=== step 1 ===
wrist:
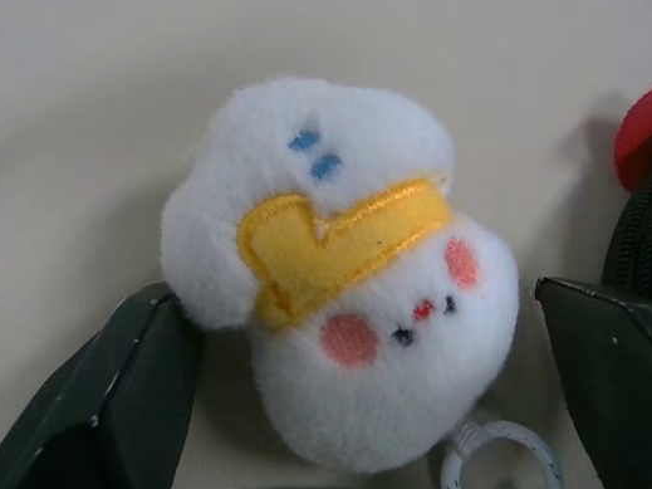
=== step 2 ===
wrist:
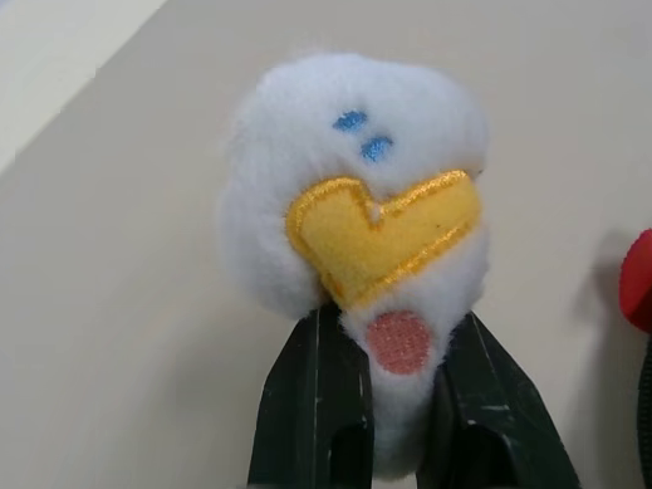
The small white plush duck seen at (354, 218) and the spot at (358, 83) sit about 0.023 m from each other.
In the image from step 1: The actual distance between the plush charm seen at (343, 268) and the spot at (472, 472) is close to 0.050 m.
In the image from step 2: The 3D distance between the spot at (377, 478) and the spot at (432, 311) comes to 0.028 m.
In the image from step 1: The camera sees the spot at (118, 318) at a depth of 0.073 m.
